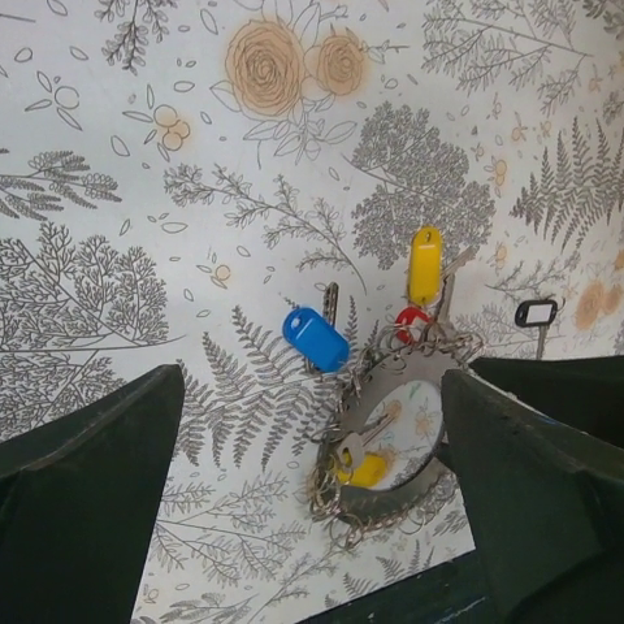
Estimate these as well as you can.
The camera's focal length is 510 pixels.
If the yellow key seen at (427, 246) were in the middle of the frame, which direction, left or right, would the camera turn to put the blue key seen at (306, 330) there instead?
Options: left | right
left
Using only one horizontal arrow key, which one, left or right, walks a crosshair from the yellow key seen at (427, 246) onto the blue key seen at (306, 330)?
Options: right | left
left
